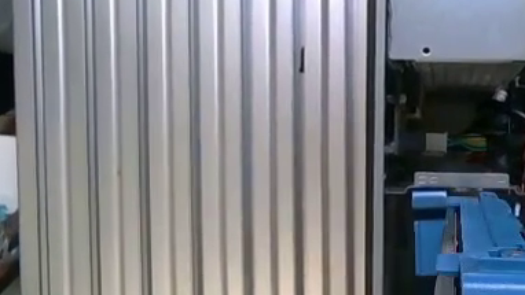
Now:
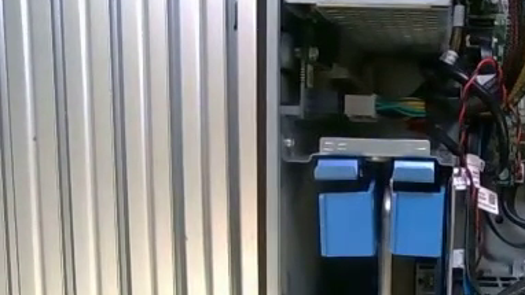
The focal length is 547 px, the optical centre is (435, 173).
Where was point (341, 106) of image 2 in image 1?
[423, 143]
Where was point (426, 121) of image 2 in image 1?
[487, 154]
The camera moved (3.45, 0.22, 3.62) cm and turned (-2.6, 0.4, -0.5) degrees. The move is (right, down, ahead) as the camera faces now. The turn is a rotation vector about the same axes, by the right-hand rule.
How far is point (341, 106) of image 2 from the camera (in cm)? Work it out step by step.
In image 1: (423, 143)
Lens distortion: small
Without the rotation = (423, 143) rotated by (2.6, -0.4, 0.5) degrees = (420, 118)
Parallax in x = 420 - 341 = 79 px
Pixels from centre = 420 - 435 = -15 px
Depth = (focal length * move right - pixels from centre * move ahead) / parallax = (547 * 3.45 - (-15) * 3.62) / 79 = (1887.15 - (-54.3)) / 79 = 1941.45 / 79 = 24.6 cm
